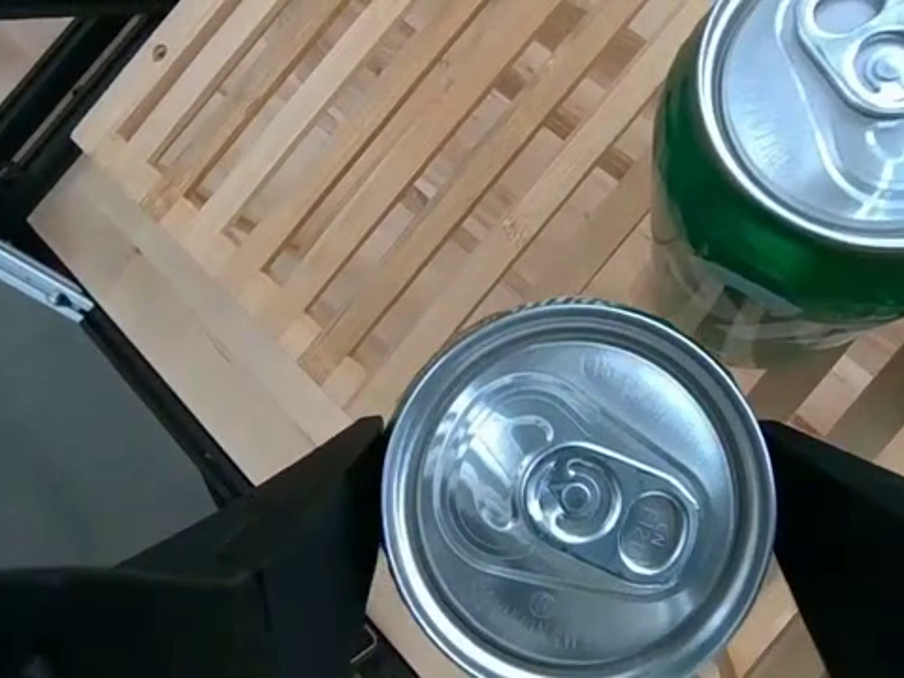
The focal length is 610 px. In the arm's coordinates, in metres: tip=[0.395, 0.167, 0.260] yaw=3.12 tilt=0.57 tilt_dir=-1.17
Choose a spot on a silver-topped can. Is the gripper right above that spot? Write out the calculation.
Silver-topped can: at (573, 479)
Going straight down, the gripper lands at: (586, 442)
Offset right in the picture: about 0.001 m
Offset up in the picture: about -0.005 m
Picture right, in the arm's axes = (cos(yaw), sin(yaw)) = (cos(3.12), sin(3.12)) = (-1.000, 0.022)
Picture up, in the arm's axes = (-sin(yaw), cos(yaw)) = (-0.022, -1.000)
Move = offset right * picture right + offset up * picture up = 0.001 * (-1.000, 0.022) + (-0.005) * (-0.022, -1.000) = (-0.001, 0.005) m
New position = tip + move = (0.395, 0.167) + (-0.001, 0.005) = (0.394, 0.172) m
Distance to move = sqrt((-0.001)^2 + 0.005^2) = 0.005 m
Lined up (within 0.02 m)? 0.005 < 0.02, so yes
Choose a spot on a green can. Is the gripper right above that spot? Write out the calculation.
Green can: at (855, 172)
Going straight down, the gripper lands at: (586, 442)
Offset right in the picture: about 0.042 m
Offset up in the picture: about 0.038 m
Picture right, in the arm's axes = (cos(yaw), sin(yaw)) = (cos(3.12), sin(3.12)) = (-1.000, 0.022)
Picture up, in the arm's axes = (-sin(yaw), cos(yaw)) = (-0.022, -1.000)
Move = offset right * picture right + offset up * picture up = 0.042 * (-1.000, 0.022) + 0.038 * (-0.022, -1.000) = (-0.043, -0.037) m
New position = tip + move = (0.395, 0.167) + (-0.043, -0.037) = (0.352, 0.130) m
Distance to move = sqrt((-0.043)^2 + (-0.037)^2) = 0.057 m
Lined up (within 0.02 m)? 0.057 >= 0.02, so no
